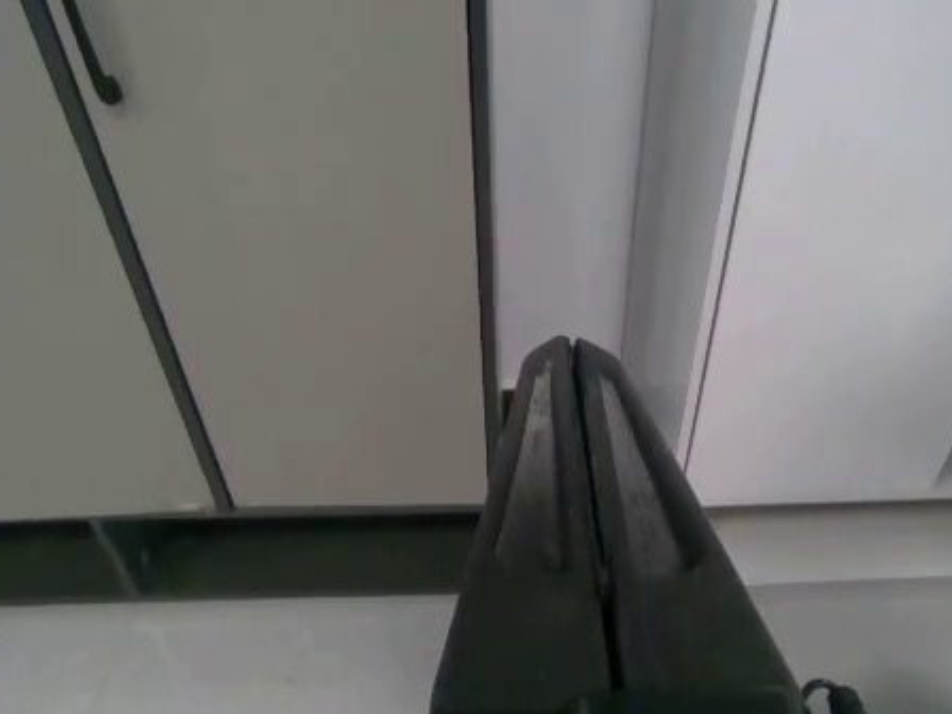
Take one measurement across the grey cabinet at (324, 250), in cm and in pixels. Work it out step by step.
Real size ≈ 23.1 cm
Endpoints: (141, 256), (477, 245)
Size in pixels = sqrt((477 - 141)^2 + (256 - 245)^2) = 336 px
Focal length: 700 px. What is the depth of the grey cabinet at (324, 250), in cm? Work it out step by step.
Depth = focal length * real size / size in pixels = 700 * 23.1 / 336 = 48.1 cm
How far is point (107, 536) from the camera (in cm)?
60.5
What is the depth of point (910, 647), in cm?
65.4
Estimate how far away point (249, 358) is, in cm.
51.2
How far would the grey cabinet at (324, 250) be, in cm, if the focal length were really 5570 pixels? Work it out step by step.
Depth = focal length * real size / size in pixels = 5570 * 23.1 / 336 = 382.9 cm
